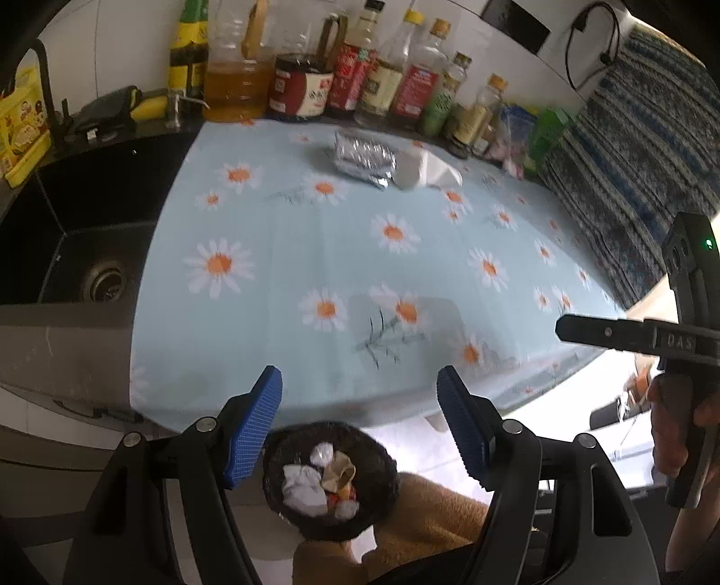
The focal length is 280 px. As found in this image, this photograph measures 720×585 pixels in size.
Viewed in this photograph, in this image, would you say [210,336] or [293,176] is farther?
[293,176]

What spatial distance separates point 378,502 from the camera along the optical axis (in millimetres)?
448

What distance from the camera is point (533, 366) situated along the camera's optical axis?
324mm

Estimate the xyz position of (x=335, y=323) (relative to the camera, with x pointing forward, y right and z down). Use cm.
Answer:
(22.6, -2.1, 1.9)

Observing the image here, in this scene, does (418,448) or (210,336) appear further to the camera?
(418,448)

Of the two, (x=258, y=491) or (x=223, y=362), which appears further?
(x=258, y=491)

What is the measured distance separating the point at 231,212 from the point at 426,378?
0.805 ft

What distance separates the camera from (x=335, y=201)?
0.303 m

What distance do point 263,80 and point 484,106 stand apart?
392 mm

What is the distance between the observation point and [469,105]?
0.469 metres

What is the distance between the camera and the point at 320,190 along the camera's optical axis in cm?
30.6

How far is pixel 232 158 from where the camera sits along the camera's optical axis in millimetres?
297

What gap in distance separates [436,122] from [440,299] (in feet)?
1.364

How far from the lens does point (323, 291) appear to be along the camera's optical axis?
0.782ft

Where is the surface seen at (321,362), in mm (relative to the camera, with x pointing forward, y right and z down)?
(206, -30, 47)

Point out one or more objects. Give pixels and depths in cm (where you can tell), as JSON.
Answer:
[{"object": "patterned blue cloth", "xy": [629, 148]}, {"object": "crushed silver foil pack", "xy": [363, 158], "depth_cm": 29.9}, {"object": "crumpled white carton", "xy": [425, 170], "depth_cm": 32.9}, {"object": "black sink", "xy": [76, 244]}, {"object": "tan-trousered leg", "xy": [404, 531]}, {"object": "daisy tablecloth", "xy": [360, 251], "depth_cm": 27.3}]

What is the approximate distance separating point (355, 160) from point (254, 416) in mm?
300

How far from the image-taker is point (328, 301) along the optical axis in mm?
235
